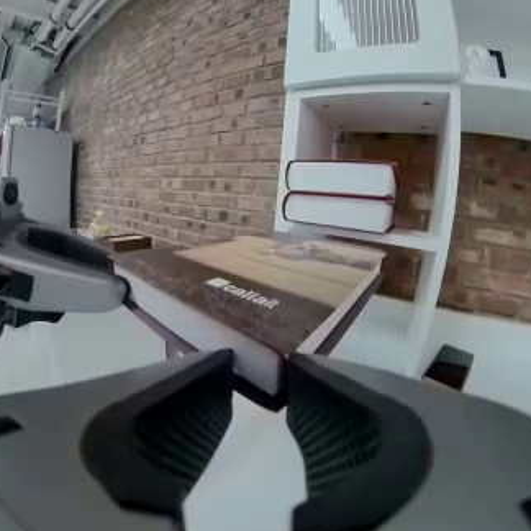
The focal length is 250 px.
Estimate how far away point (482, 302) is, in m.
0.52
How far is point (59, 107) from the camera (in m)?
1.84
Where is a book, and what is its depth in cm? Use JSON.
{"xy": [304, 208], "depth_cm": 40.1}
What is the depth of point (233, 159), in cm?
89.3
